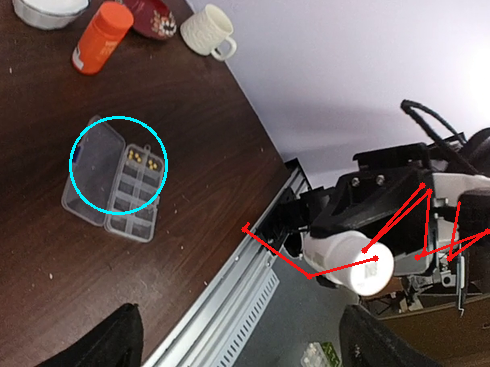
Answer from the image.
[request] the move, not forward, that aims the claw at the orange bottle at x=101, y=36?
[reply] Left 183 millimetres, up 140 millimetres.
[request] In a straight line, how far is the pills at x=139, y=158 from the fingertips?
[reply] 315 millimetres.
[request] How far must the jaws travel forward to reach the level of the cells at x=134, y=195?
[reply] 235 millimetres.
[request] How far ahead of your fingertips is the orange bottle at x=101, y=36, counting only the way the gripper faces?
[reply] 274 millimetres.
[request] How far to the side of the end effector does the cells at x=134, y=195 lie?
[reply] Left 140 millimetres.
